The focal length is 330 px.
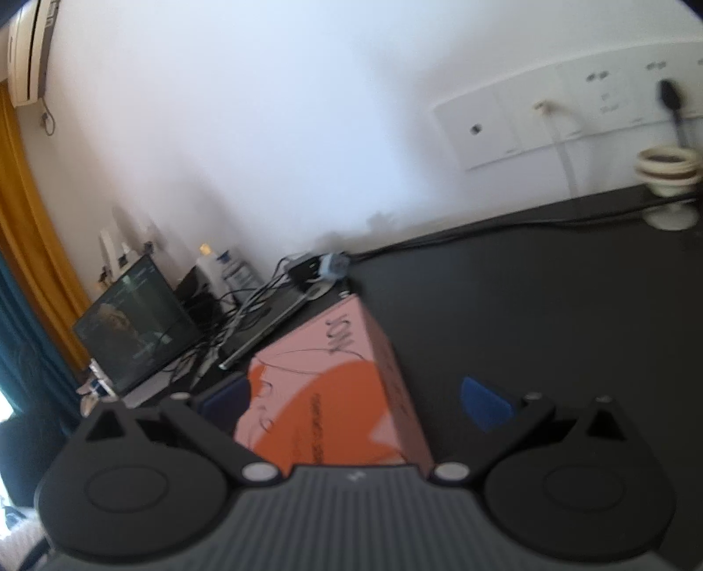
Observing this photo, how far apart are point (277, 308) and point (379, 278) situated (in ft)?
0.593

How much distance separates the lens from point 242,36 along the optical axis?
37.1 centimetres

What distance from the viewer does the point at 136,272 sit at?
2.048 ft

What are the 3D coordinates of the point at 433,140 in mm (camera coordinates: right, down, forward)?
(102, -205, 375)

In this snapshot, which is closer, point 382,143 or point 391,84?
point 391,84

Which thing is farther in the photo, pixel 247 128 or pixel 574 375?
pixel 247 128

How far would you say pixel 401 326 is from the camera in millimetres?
315

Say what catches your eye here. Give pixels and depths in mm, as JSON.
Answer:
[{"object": "black desk", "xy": [549, 316], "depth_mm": 215}]

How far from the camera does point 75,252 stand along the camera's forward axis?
3.527ft

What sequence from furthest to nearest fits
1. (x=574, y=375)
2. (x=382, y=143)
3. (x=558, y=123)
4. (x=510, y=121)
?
(x=382, y=143), (x=510, y=121), (x=558, y=123), (x=574, y=375)

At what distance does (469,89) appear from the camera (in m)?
0.307

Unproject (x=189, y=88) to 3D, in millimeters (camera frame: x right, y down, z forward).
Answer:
(-327, -421, 483)

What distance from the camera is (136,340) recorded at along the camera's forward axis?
0.667 metres

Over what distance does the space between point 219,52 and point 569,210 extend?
1.932 ft

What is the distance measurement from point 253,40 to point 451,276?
464mm

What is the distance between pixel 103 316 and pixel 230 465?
0.839m

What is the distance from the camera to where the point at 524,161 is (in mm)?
330

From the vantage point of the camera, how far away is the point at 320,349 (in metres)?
0.240
